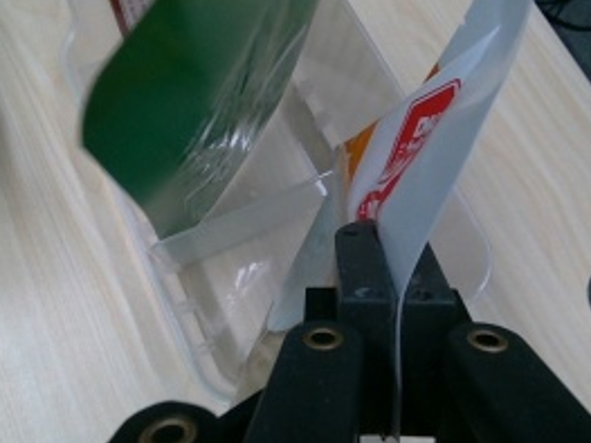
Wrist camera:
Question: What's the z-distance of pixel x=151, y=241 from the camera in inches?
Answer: around 11.7 inches

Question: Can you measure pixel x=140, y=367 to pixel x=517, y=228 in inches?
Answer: around 10.0 inches

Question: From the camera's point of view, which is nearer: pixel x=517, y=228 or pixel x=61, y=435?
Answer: pixel x=61, y=435

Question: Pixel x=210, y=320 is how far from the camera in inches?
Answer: around 11.2 inches

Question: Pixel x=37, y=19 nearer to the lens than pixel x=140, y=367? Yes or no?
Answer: no

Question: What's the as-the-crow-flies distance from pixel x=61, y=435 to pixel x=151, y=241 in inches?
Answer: around 4.4 inches

